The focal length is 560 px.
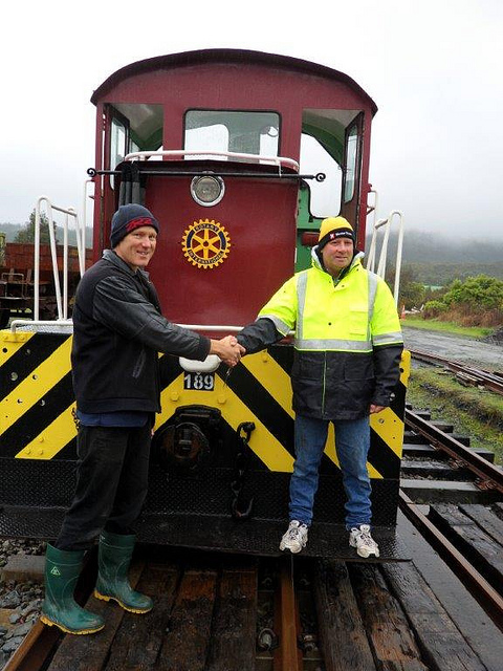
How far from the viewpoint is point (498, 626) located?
2.78 metres

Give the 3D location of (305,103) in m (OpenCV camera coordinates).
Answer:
(0.40, -1.70, 4.07)

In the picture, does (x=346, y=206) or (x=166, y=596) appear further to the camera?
(x=346, y=206)

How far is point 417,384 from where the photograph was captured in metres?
10.1

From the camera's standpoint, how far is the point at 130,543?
9.13 feet

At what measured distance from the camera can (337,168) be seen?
15.1ft

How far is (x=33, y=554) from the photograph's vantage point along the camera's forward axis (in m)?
3.37

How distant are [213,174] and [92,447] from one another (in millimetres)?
1831

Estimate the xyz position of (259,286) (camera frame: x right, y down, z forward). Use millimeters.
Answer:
(53, -328, 3742)

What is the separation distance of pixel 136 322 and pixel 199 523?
137 cm

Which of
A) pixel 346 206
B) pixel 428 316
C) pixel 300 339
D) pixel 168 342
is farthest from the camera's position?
pixel 428 316

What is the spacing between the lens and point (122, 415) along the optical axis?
8.39ft

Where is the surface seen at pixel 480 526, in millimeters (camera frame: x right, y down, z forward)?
(1619, 1352, 3934)

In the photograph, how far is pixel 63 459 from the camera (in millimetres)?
3285

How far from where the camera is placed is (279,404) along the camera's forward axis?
324 cm

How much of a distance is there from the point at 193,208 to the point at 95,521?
80.5 inches

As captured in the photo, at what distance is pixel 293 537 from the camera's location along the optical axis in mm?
2967

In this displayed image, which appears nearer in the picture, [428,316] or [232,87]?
[232,87]

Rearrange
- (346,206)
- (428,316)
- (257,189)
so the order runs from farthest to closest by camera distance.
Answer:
(428,316)
(346,206)
(257,189)

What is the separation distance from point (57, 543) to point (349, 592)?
4.96ft

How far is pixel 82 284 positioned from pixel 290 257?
1628mm

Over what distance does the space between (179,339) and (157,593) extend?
4.42 ft
